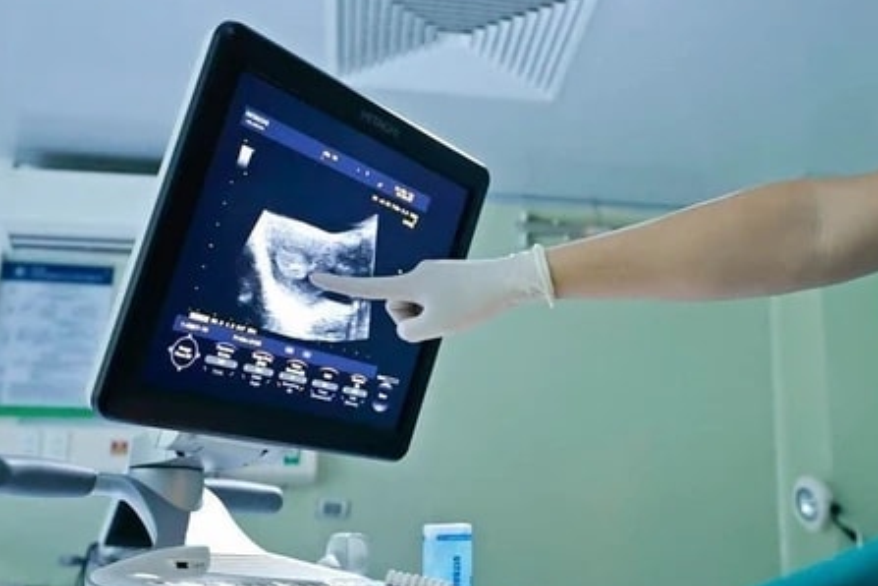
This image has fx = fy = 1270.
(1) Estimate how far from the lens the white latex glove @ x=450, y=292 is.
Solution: 1.16 m from the camera.
